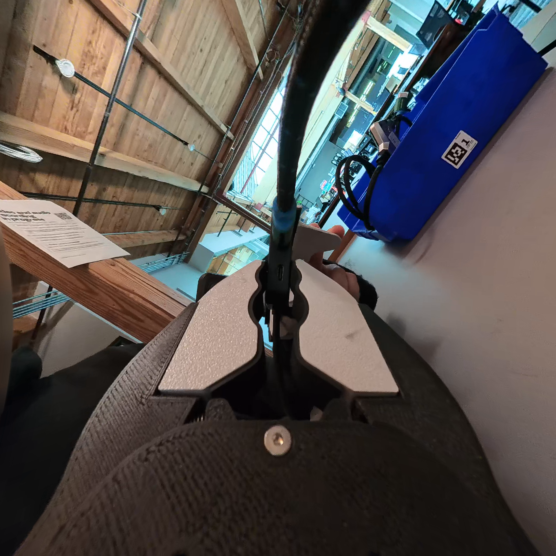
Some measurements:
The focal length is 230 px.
Give me the depth of the spot at (92, 271). Use cm. 85.0 centimetres
Depth of the spot at (541, 322) from the viewer in cm? 14.1 centimetres
dist the spot at (267, 104) to the spot at (34, 320) in cm? 540.7 centimetres
